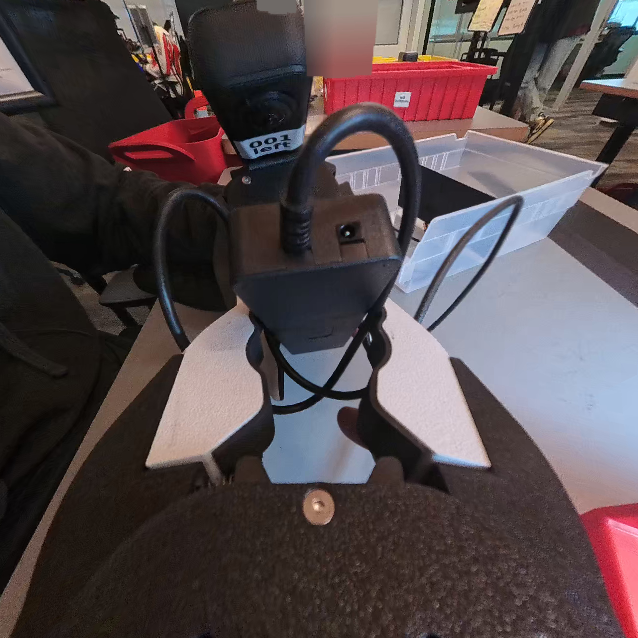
Q: ok so pixel <437, 5> and the hub @ <310, 262>, which one is further away from the camera in this shot
A: pixel <437, 5>
Q: How far back from the lens is pixel <297, 127>? In mm, please.
A: 138 millimetres
Q: Depth of pixel <530, 294> from the viewer? In mm, please.
A: 321 millimetres
Q: From where the camera stands, is pixel <224, 115> or pixel <316, 296> closer?
A: pixel <316, 296>
Q: How far from the camera would you say pixel <545, 468> is? In mm, please.
A: 60 millimetres
Q: the depth at pixel <49, 10>? In mm, please.
A: 679 millimetres
Q: What's the distance between pixel <437, 5> and the hub @ <310, 262>? In mm, please.
A: 6012 millimetres
